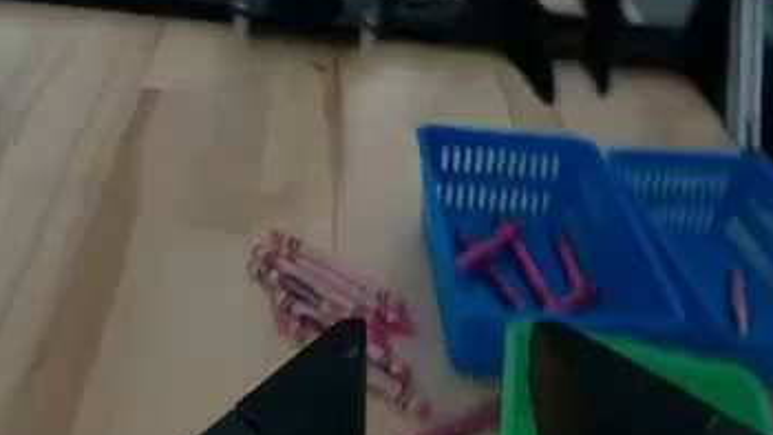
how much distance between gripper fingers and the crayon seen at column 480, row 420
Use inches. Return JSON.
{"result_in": 9.5}
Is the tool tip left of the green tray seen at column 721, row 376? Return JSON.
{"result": true}
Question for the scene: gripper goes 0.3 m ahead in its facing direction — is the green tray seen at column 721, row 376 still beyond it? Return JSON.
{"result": false}
